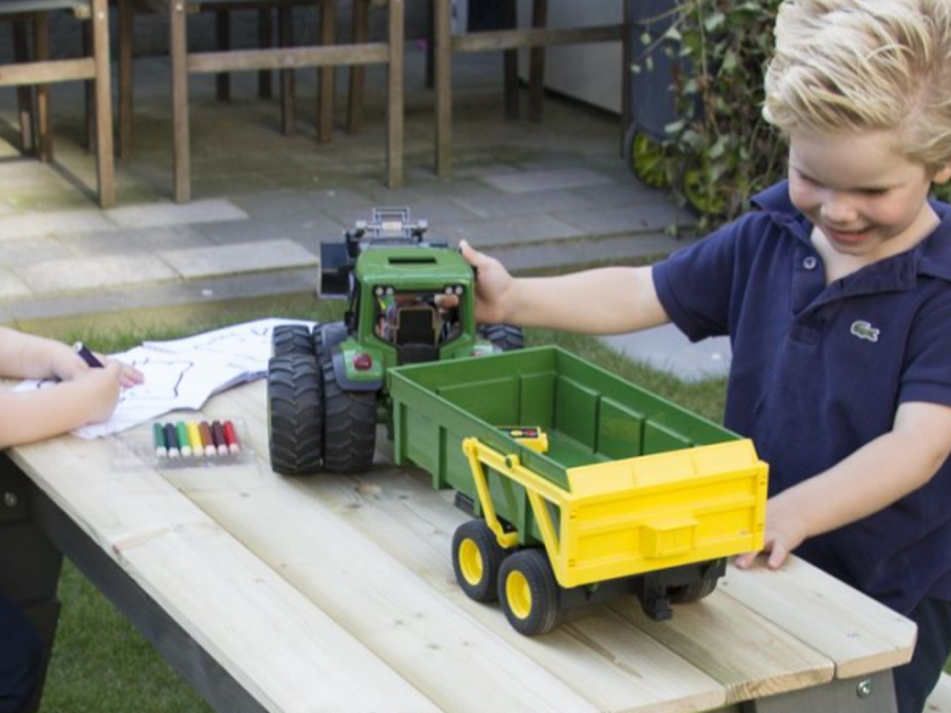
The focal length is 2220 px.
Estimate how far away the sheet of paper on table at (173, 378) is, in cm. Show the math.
Edge pixels: (80, 435), (294, 320)
Real span ≈ 30.2 cm
Apparent span = √((294 - 80)² + (435 - 320)²) = 243 px
Depth = focal length · real span / apparent span = 2220 · 30.2 / 243 = 275.9 cm
